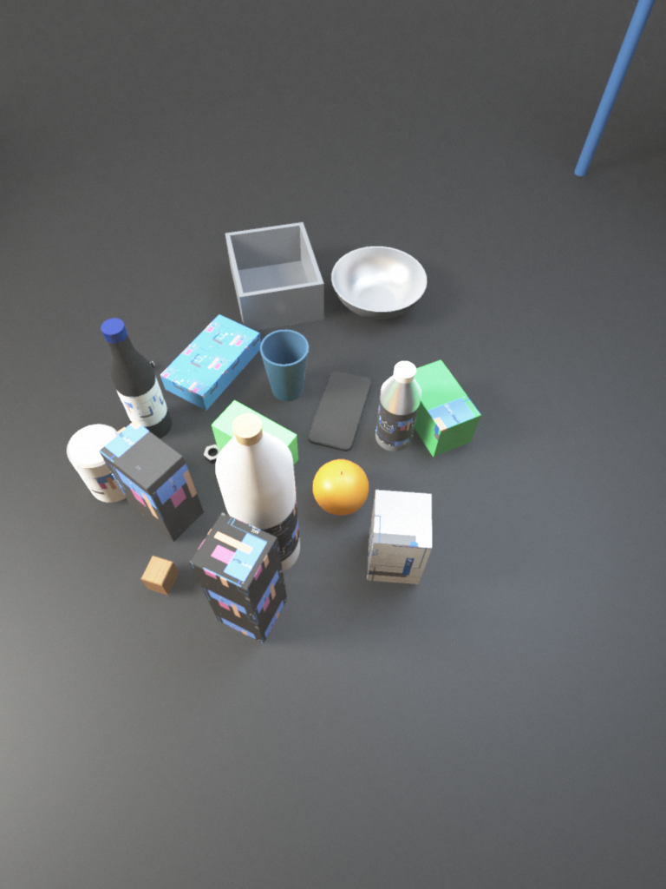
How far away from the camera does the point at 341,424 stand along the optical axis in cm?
98.5

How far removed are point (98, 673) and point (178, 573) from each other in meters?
0.160

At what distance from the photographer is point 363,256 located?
1162 millimetres

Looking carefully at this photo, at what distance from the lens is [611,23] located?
1831mm

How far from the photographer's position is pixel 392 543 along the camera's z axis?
2.423 ft

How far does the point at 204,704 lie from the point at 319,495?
1.024ft

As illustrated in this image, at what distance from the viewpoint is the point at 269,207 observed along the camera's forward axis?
1314 millimetres

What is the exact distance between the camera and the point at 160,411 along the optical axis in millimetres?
934

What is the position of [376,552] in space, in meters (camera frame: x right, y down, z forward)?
(0.056, 0.138, 0.762)

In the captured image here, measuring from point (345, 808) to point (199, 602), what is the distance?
0.317m

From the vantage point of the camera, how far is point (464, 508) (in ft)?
2.992

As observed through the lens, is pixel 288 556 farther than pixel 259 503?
Yes

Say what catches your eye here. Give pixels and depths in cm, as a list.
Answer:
- box (443, 410): 91.9 cm

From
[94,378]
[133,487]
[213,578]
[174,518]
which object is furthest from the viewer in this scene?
[94,378]

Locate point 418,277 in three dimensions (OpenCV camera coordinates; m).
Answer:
(0.163, -0.318, 1.134)

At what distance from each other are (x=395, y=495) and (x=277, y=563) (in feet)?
0.589

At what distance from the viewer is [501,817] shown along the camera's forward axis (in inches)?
27.26

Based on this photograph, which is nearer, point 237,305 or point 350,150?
point 237,305
